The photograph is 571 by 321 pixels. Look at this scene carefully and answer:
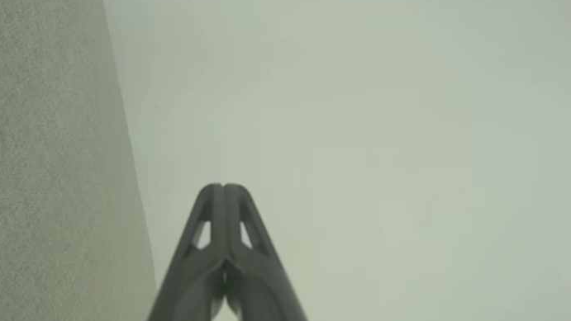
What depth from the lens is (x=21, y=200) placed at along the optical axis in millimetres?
207

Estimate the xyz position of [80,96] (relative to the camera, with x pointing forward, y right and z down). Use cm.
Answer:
(30.8, -16.8, -5.4)

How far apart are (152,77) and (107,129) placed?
0.158 meters

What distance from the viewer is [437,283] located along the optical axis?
2.221 ft

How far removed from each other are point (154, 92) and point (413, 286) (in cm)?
50.7

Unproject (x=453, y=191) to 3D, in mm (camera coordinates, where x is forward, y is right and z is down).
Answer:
(616, 235, 46)

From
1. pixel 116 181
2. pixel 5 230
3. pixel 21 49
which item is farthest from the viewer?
pixel 116 181

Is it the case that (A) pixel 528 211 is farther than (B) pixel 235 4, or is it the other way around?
(A) pixel 528 211

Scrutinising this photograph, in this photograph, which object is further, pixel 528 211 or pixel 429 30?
pixel 528 211

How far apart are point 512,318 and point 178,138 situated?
62.1 cm

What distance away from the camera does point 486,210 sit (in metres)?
0.625

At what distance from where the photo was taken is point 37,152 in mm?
227

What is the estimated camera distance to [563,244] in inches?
25.83

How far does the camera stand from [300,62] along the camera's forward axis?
0.512 metres

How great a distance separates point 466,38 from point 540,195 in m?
0.260

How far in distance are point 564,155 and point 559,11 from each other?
19.1cm

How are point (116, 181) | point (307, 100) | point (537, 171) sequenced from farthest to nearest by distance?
point (537, 171) → point (307, 100) → point (116, 181)

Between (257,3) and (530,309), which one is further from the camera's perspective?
(530,309)

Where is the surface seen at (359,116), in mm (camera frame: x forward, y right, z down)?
(553, 93, -57)

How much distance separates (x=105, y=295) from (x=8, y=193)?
0.647 ft

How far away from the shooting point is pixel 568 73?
0.544 m

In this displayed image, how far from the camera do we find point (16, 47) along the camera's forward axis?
208 mm

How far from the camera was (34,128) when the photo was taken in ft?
0.734
